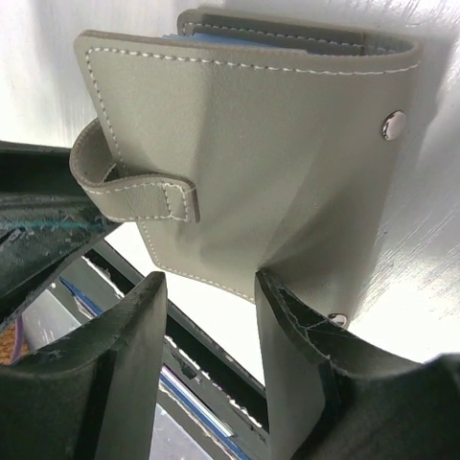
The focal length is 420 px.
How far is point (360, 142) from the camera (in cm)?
9.6
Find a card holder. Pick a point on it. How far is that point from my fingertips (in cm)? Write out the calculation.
Where the fingertips would meet: pixel (210, 278), depth ≈ 15.0 cm
Card holder: pixel (235, 153), depth ≈ 10.9 cm
Ahead = object depth − fingertip depth = 10.9 − 15.0 = -4.1 cm
Right of the fingertips ≈ 0.7 cm
Down from the fingertips ≈ -3.7 cm
Straight-line distance = √(ahead² + right² + down²) = √((-4.1)² + 0.7² + (-3.7)²) = 5.6 cm
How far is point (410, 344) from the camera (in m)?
0.14
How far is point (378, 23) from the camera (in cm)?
9.6
